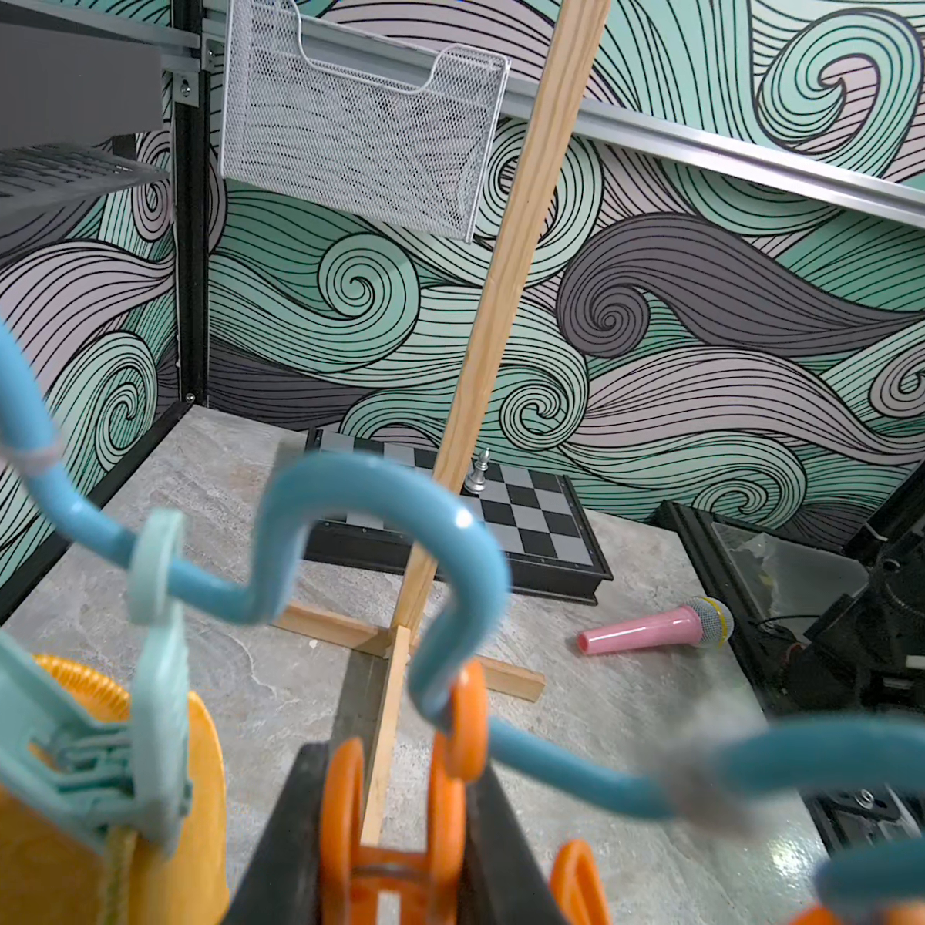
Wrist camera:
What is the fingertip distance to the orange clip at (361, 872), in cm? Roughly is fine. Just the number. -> 3
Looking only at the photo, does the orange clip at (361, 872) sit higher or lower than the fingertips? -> lower
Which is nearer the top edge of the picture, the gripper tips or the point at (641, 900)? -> the gripper tips
